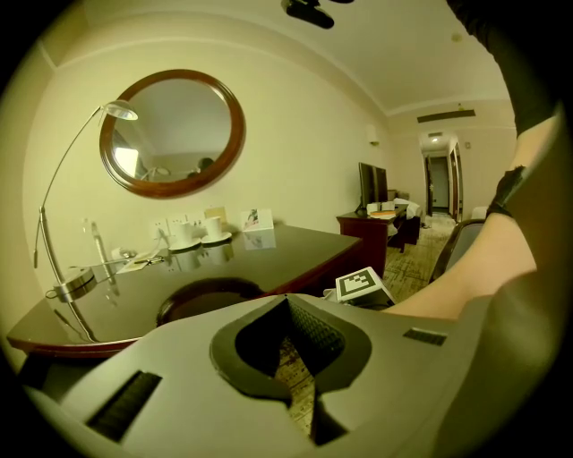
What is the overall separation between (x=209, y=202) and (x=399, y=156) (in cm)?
372.5

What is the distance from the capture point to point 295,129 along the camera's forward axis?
866 millimetres

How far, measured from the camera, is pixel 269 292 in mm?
223

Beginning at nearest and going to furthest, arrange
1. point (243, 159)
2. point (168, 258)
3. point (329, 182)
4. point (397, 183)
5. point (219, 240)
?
point (168, 258) < point (219, 240) < point (243, 159) < point (329, 182) < point (397, 183)

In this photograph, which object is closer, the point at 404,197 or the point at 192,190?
the point at 192,190

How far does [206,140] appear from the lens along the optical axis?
584 millimetres

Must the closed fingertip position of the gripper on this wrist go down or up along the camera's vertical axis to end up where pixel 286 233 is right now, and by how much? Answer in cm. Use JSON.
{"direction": "up", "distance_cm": 3.3}

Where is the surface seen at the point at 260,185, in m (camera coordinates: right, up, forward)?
(-0.130, 0.254, 0.778)

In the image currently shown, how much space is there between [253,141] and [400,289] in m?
1.675

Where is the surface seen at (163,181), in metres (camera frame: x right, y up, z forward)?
(-0.559, 0.224, 0.501)

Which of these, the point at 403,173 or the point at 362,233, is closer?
the point at 362,233

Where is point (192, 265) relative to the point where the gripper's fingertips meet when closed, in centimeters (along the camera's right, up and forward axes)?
(-26.7, -5.4, 23.7)

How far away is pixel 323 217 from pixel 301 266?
868mm

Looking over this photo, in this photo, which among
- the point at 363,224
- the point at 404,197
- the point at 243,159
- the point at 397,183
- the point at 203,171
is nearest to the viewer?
the point at 203,171

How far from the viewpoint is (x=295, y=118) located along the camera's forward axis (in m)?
0.861

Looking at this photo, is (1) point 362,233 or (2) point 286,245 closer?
(2) point 286,245

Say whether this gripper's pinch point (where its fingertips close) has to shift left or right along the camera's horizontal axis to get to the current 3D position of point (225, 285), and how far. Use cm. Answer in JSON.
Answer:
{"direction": "left", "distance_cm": 12.2}

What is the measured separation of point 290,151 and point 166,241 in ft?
2.997

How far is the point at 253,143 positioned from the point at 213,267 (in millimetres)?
731

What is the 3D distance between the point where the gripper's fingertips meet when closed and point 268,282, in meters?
0.154

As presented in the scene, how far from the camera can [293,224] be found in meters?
0.934

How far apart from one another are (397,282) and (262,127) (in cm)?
175.0

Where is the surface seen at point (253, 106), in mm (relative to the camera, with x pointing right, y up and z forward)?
(-180, 781, 688)

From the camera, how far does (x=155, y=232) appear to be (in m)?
0.506

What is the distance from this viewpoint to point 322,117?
3.318 feet

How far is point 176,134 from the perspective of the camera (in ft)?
1.630

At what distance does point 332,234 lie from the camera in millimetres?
483
